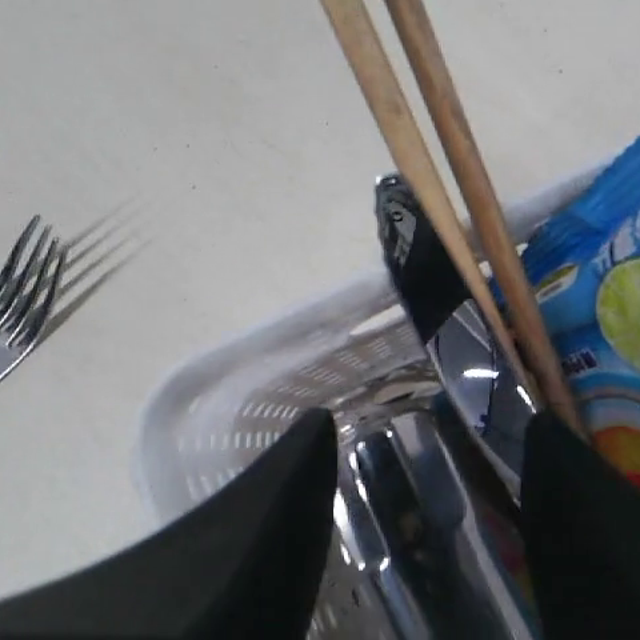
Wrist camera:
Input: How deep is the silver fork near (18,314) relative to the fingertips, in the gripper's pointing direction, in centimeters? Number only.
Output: 10.7
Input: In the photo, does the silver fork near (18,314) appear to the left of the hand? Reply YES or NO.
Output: YES.
